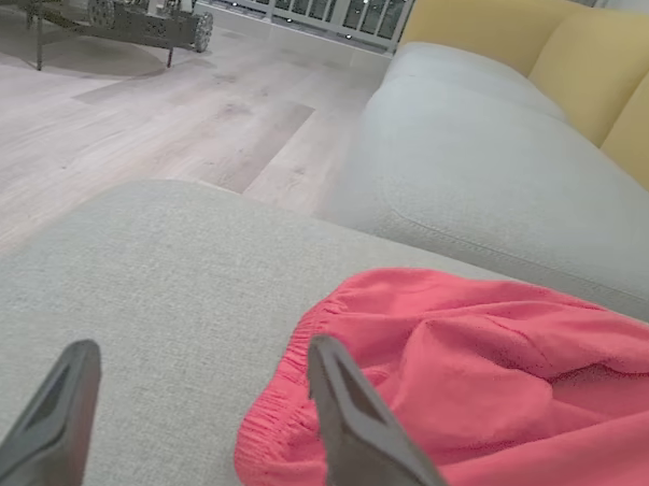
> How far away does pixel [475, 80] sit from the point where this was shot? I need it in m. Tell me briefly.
Estimated at 1.74 m.
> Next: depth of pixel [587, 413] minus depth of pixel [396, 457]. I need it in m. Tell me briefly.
Approximately 0.20 m.
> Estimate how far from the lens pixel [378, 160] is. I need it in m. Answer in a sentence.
I'd estimate 0.87 m.
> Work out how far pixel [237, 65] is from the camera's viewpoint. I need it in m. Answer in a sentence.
The camera is 2.65 m from pixel [237, 65].
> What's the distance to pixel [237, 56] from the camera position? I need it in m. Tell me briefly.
Depth: 2.82 m.
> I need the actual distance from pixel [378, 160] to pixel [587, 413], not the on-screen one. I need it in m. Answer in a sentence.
I'd say 0.63 m.
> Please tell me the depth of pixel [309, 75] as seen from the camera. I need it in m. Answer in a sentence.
I'd say 2.86 m.
